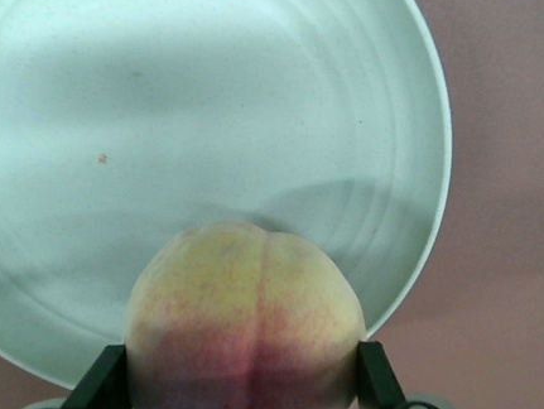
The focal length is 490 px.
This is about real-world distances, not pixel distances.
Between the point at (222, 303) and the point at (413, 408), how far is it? 2.2 inches
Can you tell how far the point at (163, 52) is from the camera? 7.2 inches
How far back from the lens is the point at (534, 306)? 8.7 inches
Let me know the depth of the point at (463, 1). 6.9 inches
